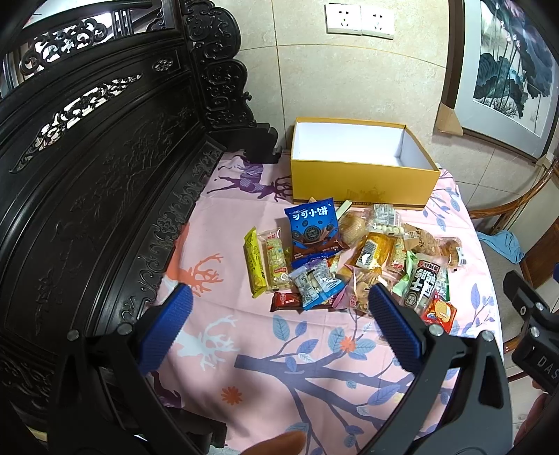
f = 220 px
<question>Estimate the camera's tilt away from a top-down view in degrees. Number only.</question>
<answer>39</answer>
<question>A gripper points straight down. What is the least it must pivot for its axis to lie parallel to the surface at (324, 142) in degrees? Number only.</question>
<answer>0</answer>
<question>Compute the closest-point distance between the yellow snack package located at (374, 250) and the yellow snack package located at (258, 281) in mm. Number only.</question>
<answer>148</answer>
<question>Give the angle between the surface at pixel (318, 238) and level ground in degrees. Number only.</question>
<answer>16</answer>
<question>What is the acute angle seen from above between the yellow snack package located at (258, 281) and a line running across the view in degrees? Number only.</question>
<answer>77</answer>
